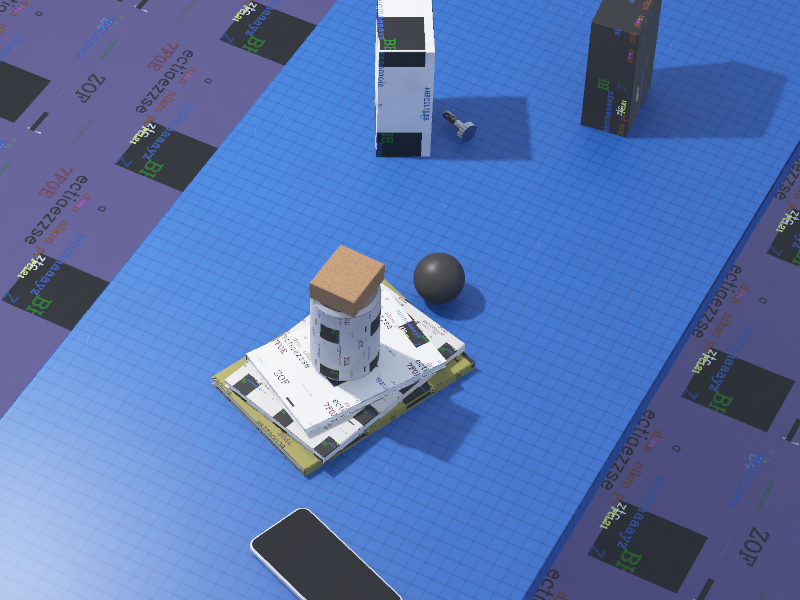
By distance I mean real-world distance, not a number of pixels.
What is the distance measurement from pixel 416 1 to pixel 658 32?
36.8 cm

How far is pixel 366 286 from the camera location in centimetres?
277.0

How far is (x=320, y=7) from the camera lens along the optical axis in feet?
14.635

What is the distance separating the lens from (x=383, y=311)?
115.18 inches

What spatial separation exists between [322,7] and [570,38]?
4.117ft

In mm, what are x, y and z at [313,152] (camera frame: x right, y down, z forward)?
(-100, -170, 3126)

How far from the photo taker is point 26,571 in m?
2.729

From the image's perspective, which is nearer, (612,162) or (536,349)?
(536,349)

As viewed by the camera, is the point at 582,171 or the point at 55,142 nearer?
the point at 582,171

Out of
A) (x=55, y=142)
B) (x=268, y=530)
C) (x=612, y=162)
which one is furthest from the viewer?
(x=55, y=142)

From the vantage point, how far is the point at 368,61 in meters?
3.227

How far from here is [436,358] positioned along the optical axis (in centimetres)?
288.4

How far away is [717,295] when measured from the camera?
13.344 feet

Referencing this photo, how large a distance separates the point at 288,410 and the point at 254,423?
4.2 cm

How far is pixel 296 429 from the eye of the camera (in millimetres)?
2830

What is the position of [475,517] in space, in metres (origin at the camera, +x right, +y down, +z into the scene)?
(0.078, 0.224, 2.788)

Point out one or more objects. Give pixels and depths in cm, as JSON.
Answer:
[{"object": "box", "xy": [619, 63], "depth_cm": 307.3}]

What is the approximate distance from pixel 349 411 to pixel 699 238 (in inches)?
18.93
